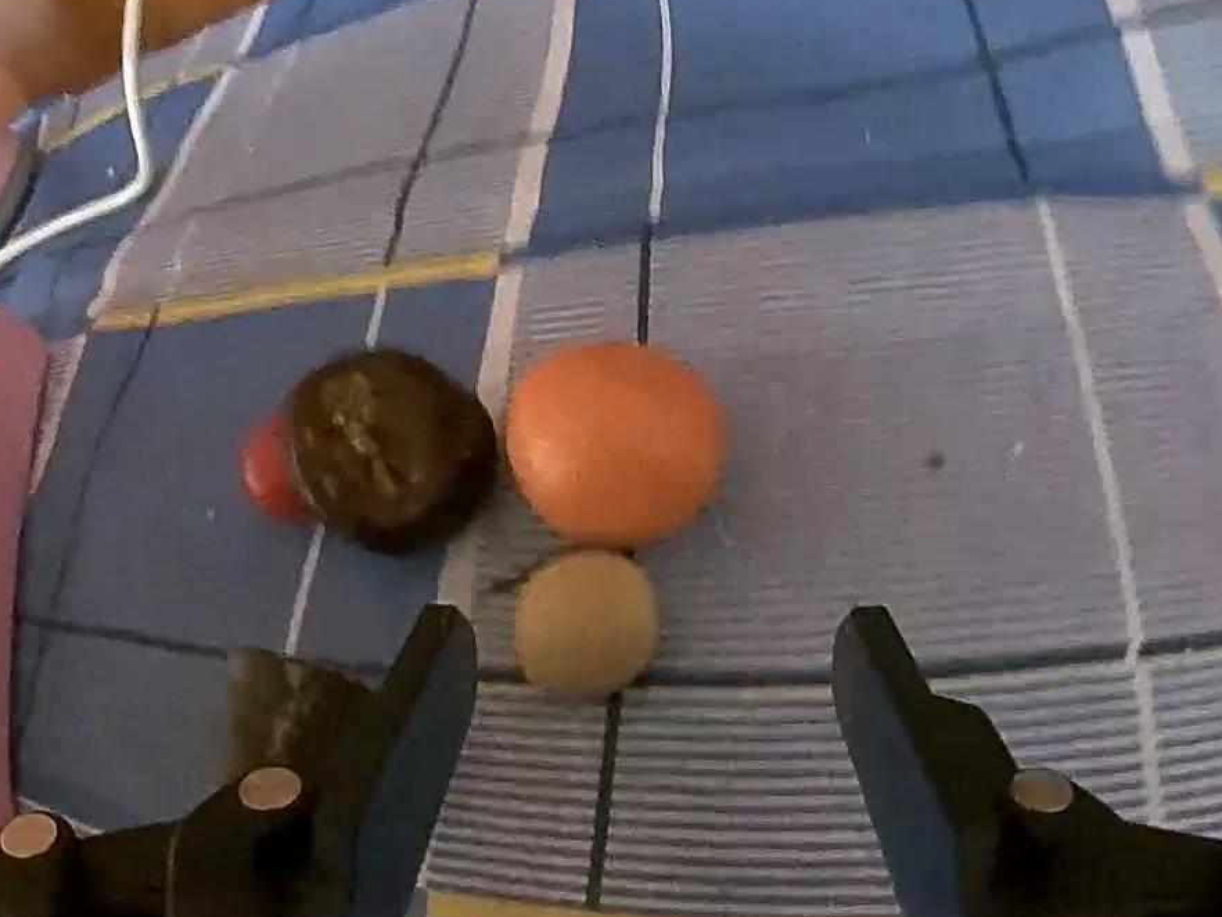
Given that the blue checked cloth near 1086,331 won't move, must the red tomato near 265,470 go left or right to reach it?
a) right
b) left
Answer: a
The blue checked cloth near 1086,331 is the destination. Which way should the pale ball be pushed: left or right?
a) right
b) left
Answer: a
Would you say the pale ball is narrower than 6cm?
a) Yes
b) No
Answer: a
Against the red tomato near 265,470, is the blue checked cloth near 1086,331 down or up in the picture?
a) up
b) down
Answer: a
